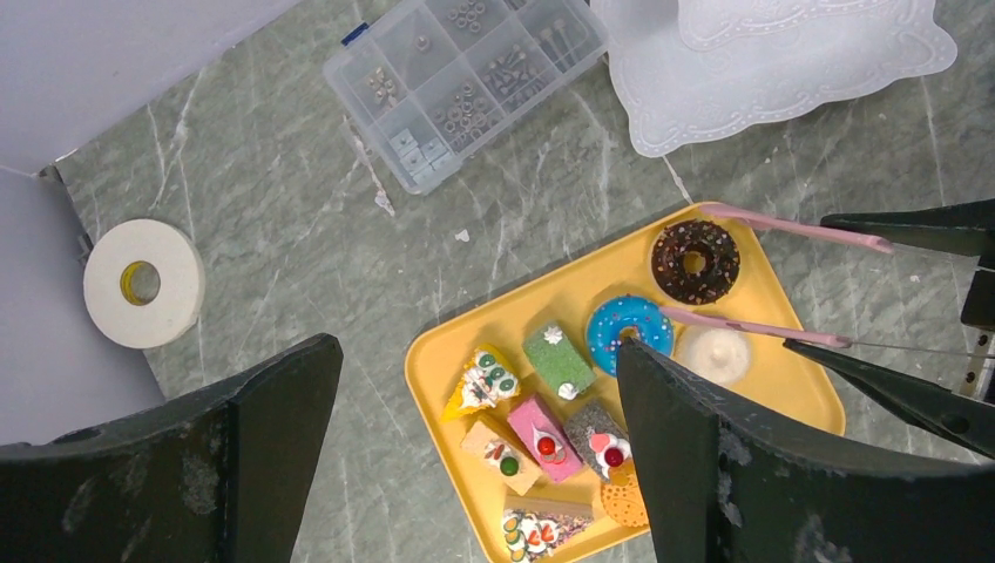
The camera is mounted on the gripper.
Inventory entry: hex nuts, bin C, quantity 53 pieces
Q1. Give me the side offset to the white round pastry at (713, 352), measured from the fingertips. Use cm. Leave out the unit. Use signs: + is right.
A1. +17.1

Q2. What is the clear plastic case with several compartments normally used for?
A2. It is normally used to store and sort small parts such as nuts and screws.

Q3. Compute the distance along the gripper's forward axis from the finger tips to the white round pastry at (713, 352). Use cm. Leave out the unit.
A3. 12.5

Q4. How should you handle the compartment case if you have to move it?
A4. Keep it level and make sure its lid is shut so the small parts inside don't spill or mix.

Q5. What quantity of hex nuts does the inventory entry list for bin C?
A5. The entry lists 53 pieces of hex nuts for bin C.

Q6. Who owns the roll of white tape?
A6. I can't tell who owns the roll of tape from this photo.

